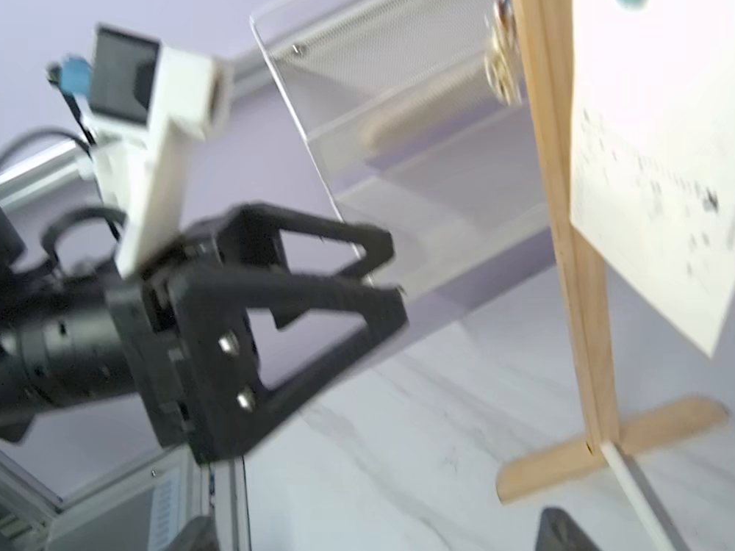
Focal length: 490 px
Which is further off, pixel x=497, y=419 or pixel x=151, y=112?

Pixel x=497, y=419.

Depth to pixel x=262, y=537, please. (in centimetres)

56.9 cm.

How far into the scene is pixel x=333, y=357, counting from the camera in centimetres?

18.2 cm.

